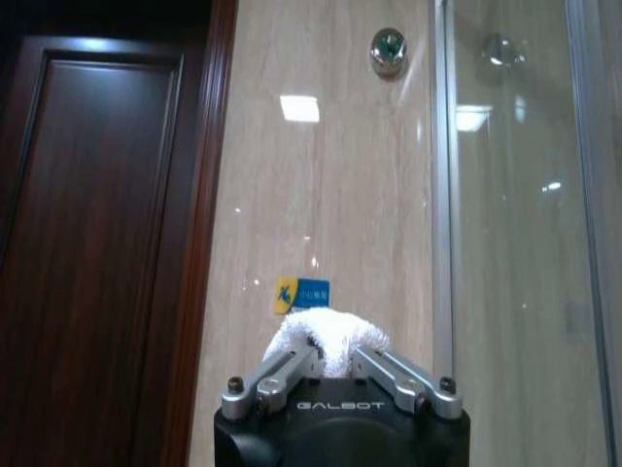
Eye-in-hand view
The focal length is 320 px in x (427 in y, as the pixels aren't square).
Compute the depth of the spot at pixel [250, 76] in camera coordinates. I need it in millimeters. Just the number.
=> 786
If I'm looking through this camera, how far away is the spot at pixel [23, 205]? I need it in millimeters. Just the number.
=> 858
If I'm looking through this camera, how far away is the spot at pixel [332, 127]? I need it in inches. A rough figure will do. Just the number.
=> 29
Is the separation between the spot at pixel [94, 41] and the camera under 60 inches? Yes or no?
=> Yes
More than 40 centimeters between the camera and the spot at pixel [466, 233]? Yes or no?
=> Yes
